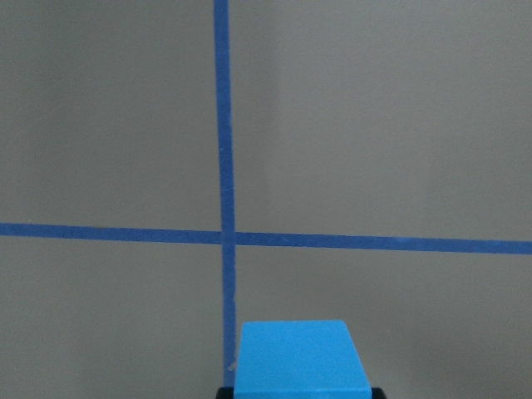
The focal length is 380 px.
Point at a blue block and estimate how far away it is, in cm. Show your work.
Pixel: (288, 359)
Endpoints: (238, 359), (359, 359)
Apparent span = 359 - 238 = 121 px
True span ≈ 4.6 cm
Depth = focal length * true span / apparent span = 380 * 4.6 / 121 = 14.4 cm
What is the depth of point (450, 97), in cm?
25.8
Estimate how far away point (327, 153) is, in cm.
26.8
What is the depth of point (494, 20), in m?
0.25
